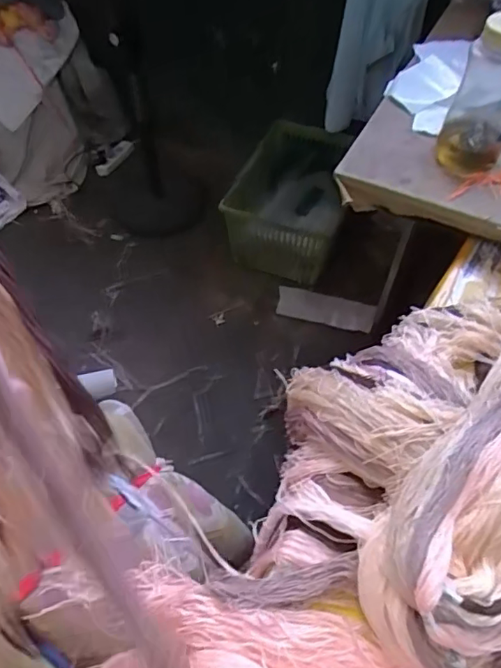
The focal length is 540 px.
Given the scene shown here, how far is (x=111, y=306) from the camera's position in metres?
1.442

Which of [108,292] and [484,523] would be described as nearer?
[484,523]

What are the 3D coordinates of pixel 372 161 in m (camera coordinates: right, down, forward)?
(0.176, -0.251, 0.784)

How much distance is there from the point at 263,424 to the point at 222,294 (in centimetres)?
39.3

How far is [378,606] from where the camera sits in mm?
466

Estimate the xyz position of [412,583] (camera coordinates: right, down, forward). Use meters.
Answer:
(0.119, 0.184, 0.416)

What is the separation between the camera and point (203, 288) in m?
1.485

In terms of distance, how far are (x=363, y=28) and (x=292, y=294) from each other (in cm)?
69.4

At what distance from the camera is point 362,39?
4.268 feet

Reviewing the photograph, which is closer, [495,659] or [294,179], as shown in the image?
[495,659]

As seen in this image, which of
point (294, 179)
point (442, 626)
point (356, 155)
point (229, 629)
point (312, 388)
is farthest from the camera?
point (294, 179)

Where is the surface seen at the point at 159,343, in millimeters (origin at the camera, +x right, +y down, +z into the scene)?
(-240, 24, 1398)

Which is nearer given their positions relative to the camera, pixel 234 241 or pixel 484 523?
pixel 484 523

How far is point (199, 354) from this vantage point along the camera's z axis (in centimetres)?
138.5

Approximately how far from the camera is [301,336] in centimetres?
143.3

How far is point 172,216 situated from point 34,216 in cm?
44.0

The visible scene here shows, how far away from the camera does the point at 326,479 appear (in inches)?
21.08

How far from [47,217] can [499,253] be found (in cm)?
134.6

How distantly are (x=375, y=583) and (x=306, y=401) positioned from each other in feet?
0.608

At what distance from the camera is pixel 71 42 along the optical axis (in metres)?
1.602

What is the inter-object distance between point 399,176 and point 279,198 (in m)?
0.797

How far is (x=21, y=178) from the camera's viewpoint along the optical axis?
67.05 inches

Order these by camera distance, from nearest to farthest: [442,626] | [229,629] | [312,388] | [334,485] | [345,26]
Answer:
[442,626] < [229,629] < [334,485] < [312,388] < [345,26]
